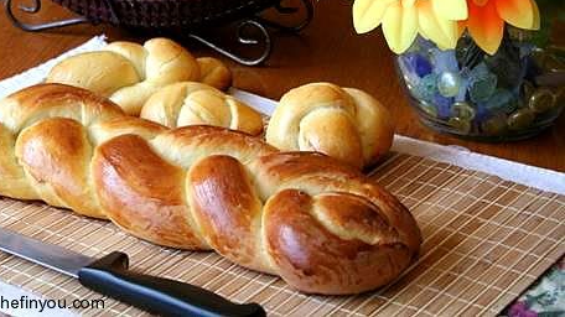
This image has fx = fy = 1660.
(1) Checking: how far is the metal scroll leg at (x=262, y=32) from my camera right now? No need to be exact. Spell it out.
Solution: One hundred fifty-seven centimetres
(2) Checking: how far is the braided bread loaf at (x=183, y=188) from my camera right now? No need to be exact. Spell it out.
Solution: One hundred twenty centimetres
(3) Checking: how far is the yellow flower petal at (x=486, y=27) from my camera right now? No need to be exact. Spell it out.
Solution: One hundred twenty-four centimetres
(4) Checking: how far is pixel (x=449, y=207) from my camera right now? No need to be exact. Spell it out.
Solution: One hundred twenty-five centimetres
(5) Checking: how far is pixel (x=295, y=71) from my camera right now? No need to be exact. Spell it out.
Solution: One hundred fifty centimetres
(6) Checking: how far is pixel (x=460, y=232) from my camera right now? No need to be exact. Spell it out.
Solution: One hundred twenty-two centimetres
